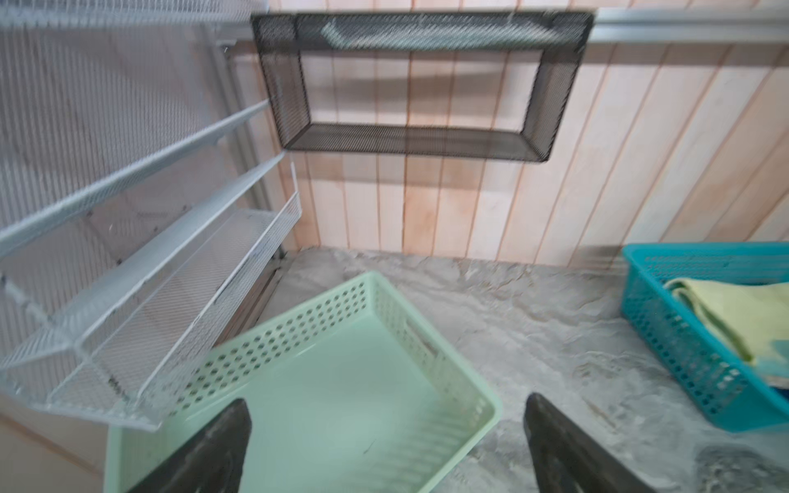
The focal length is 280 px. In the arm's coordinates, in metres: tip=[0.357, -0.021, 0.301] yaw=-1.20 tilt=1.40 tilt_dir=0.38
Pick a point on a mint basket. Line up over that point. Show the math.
Mint basket: at (299, 329)
Going straight down, the gripper lands: below the picture
Gap right in the picture ~ -0.127 m
Gap up in the picture ~ 0.217 m
Picture right, in the arm's axes = (cos(yaw), sin(yaw)) = (cos(-1.20), sin(-1.20)) = (0.362, -0.932)
Picture up, in the arm's axes = (-sin(yaw), cos(yaw)) = (0.932, 0.362)
Move = gap right * picture right + gap up * picture up = -0.127 * (0.362, -0.932) + 0.217 * (0.932, 0.362) = (0.156, 0.197) m
New position = tip + move = (0.357, -0.021) + (0.156, 0.197) = (0.513, 0.176) m
Distance to move = sqrt(0.156**2 + 0.197**2) = 0.251 m
Already lined up (within 0.02 m)? 0.251 >= 0.02, so no
